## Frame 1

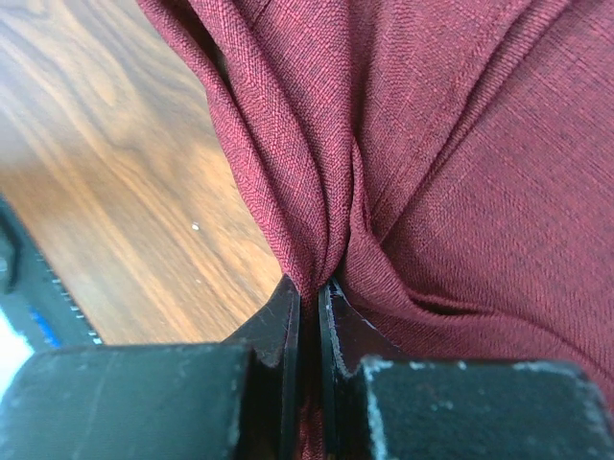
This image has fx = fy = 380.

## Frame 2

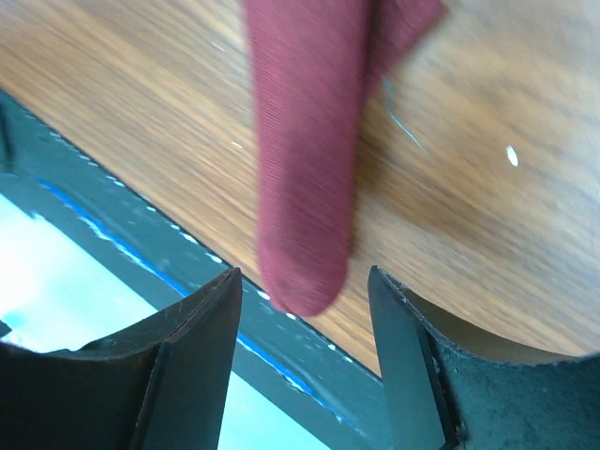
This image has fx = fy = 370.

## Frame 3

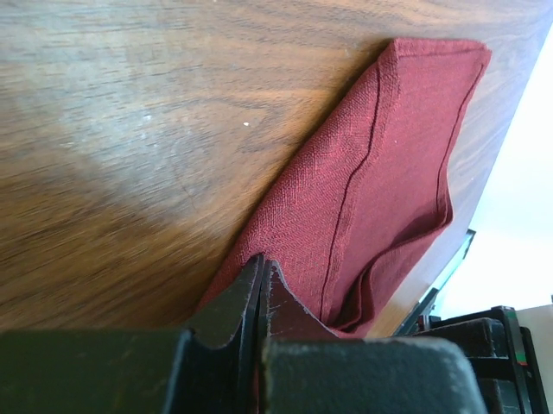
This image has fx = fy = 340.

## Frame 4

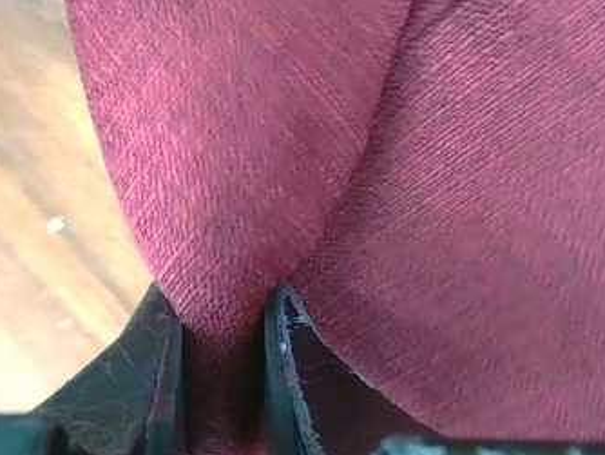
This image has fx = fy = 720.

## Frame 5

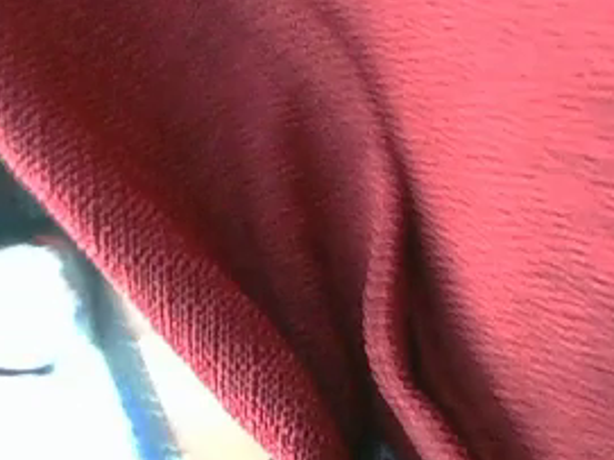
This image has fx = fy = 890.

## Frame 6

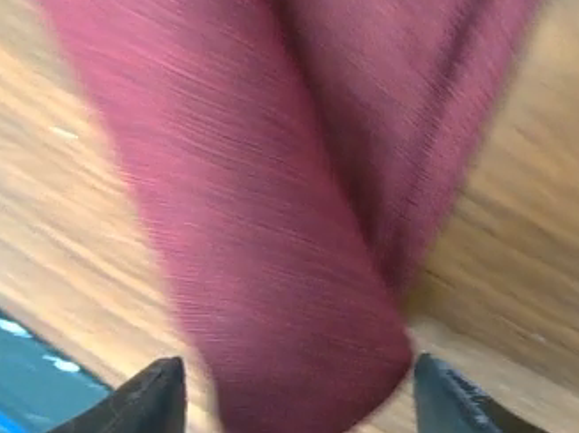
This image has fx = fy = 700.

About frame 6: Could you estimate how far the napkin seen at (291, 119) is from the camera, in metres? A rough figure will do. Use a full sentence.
The depth of the napkin seen at (291, 119) is 0.13 m.

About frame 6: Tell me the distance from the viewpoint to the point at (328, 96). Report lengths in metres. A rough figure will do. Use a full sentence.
The estimated depth of the point at (328, 96) from the camera is 0.14 m.

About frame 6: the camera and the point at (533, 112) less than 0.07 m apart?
No.

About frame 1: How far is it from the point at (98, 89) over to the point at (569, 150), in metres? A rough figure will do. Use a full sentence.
The distance from the point at (98, 89) to the point at (569, 150) is 0.24 m.

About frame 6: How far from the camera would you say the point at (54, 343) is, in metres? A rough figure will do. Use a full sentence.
Along the camera's viewing axis, the point at (54, 343) is 0.24 m out.

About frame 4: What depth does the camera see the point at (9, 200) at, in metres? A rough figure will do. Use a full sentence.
The camera is separated from the point at (9, 200) by 0.18 m.

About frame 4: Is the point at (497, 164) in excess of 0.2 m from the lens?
No.

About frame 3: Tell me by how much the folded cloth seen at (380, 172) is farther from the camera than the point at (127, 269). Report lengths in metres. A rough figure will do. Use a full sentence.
The camera's distance to the folded cloth seen at (380, 172) is greater than its distance to the point at (127, 269) by 0.10 m.

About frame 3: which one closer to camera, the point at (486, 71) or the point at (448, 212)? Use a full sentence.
Weighing the point at (486, 71) against the point at (448, 212) for camera distance, the nearer is the point at (486, 71).

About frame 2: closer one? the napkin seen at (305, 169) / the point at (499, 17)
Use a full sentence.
Of the napkin seen at (305, 169) and the point at (499, 17), the camera is closer to the point at (499, 17).

